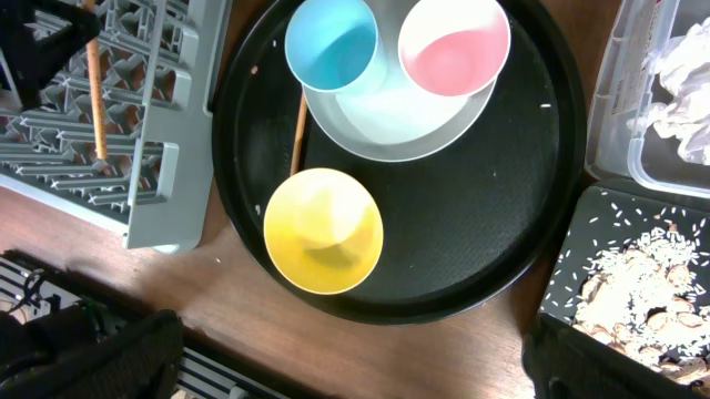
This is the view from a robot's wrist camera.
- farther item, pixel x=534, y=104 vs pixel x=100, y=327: pixel x=100, y=327
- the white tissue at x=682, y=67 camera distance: 26.8 centimeters
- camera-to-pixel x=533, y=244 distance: 32.6 centimeters
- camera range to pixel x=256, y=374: 43.5 centimeters
